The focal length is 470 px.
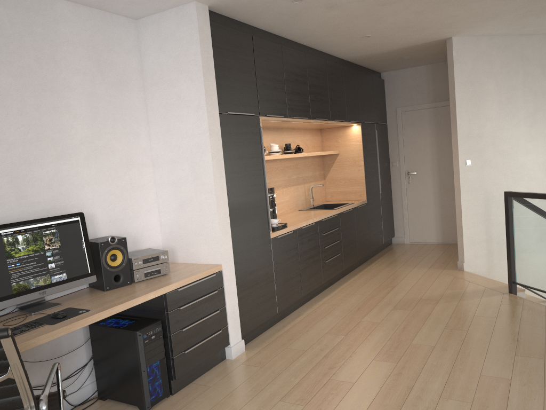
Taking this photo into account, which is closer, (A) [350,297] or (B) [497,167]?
(A) [350,297]

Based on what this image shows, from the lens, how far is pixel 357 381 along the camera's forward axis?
3134mm

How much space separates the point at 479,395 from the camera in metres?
2.82

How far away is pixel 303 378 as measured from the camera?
3.25 meters

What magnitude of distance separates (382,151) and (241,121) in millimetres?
3768

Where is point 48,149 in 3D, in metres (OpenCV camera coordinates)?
(-1.45, -0.36, 3.05)

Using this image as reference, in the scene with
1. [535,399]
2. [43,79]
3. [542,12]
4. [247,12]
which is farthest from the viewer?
[542,12]

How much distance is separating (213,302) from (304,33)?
2750 mm

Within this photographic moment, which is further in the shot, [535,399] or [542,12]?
[542,12]

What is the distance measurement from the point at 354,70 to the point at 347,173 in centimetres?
138

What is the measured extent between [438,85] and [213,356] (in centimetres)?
534

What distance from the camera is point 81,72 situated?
10.8 ft

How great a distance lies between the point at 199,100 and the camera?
11.6ft

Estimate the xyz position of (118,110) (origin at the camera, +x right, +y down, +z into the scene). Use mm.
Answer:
(-1163, -711, 3550)

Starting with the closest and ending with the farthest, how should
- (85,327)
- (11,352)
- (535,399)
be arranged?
1. (11,352)
2. (535,399)
3. (85,327)

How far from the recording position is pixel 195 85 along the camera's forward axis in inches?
139

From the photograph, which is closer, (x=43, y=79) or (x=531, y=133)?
(x=43, y=79)

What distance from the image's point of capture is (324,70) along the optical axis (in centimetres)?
541

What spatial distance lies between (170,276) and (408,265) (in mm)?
3701

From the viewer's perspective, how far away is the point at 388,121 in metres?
7.42

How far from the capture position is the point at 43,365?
9.75ft

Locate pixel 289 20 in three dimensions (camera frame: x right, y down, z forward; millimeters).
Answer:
(142, -1610, 4133)

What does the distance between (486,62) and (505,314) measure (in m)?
2.97
